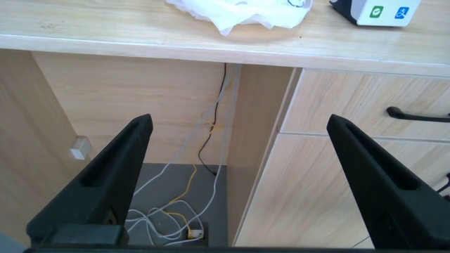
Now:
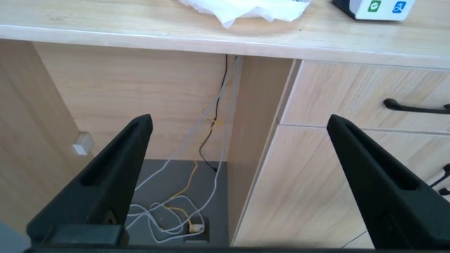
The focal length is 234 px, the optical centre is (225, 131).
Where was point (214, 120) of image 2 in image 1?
[213, 124]
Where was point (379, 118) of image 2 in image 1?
[382, 126]
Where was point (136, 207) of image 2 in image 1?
[134, 212]
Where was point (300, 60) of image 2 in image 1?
[301, 68]
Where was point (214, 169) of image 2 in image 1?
[214, 173]
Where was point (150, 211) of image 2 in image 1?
[149, 216]
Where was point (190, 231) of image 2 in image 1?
[189, 237]
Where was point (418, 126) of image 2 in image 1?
[422, 134]
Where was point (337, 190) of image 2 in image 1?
[339, 197]
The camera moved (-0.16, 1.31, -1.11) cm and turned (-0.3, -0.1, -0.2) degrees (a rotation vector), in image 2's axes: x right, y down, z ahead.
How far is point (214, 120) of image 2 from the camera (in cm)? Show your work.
Match in image 1: (213, 124)
Lens distortion: small
With the camera's turn undone = (213, 124) rotated by (0.3, 0.1, 0.2) degrees = (213, 123)
Parallax in y = 123 − 120 = 3 px, too small to triangulate
Estimated depth ≈ 107.7 cm
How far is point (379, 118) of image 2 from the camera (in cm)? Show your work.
Match in image 1: (382, 126)
Lens distortion: small
With the camera's turn undone = (382, 126) rotated by (0.3, 0.1, 0.2) degrees = (383, 125)
Parallax in y = 125 − 118 = 7 px, too small to triangulate
Estimated depth ≈ 40.5 cm
